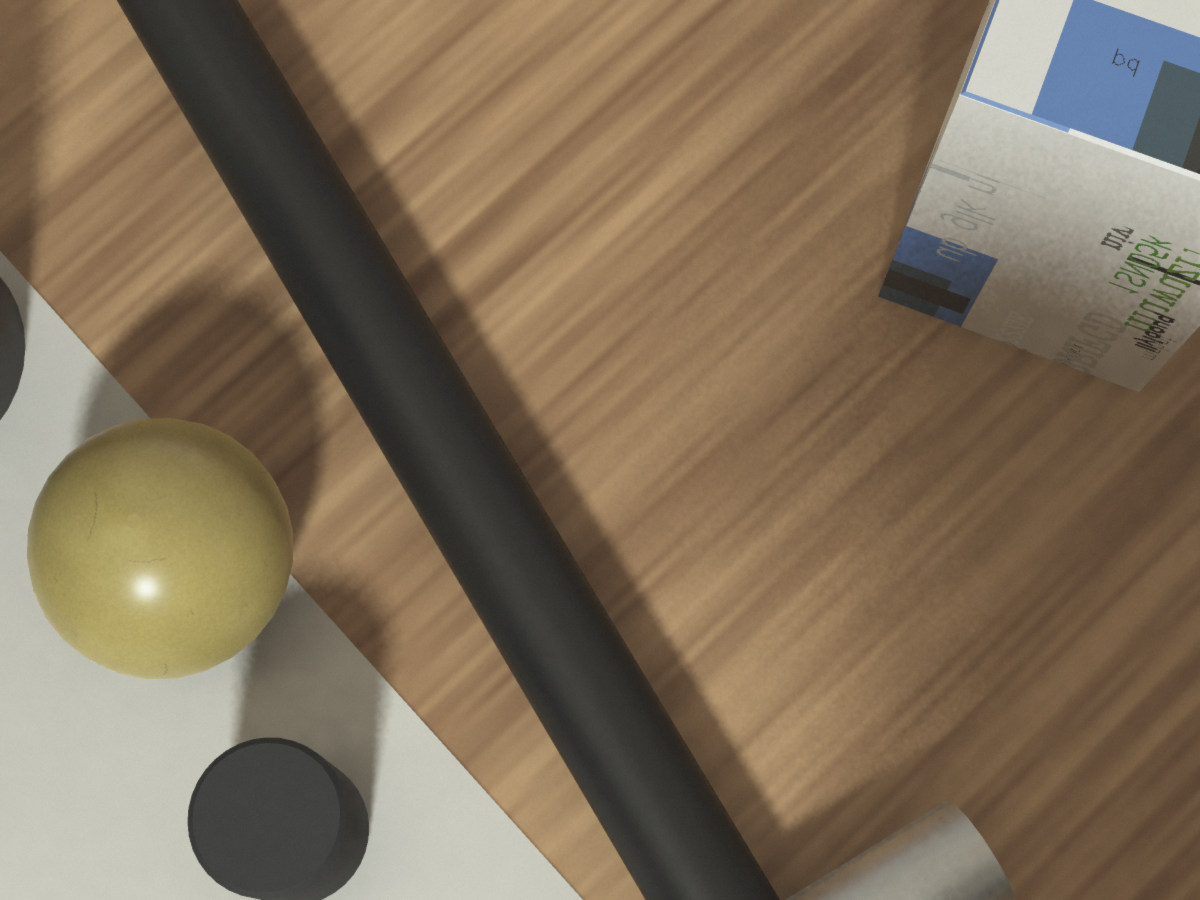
3D distance between the ball at x=159, y=548 and point x=537, y=240 (inches) = 5.0
measured distance the cylinder at x=277, y=822 to point x=1077, y=287 (inches) = 8.0
depth to the cylinder at x=277, y=822 (inches) = 16.9
d(point x=959, y=218, point x=120, y=450) (inches) = 7.2
depth to point x=120, y=450 (inches) = 17.4
sensor-to-ball at x=159, y=548 distance (inches) = 17.0
sensor-to-point x=1077, y=287 distance (inches) = 17.7
camera range to point x=537, y=240 (inches) = 19.9
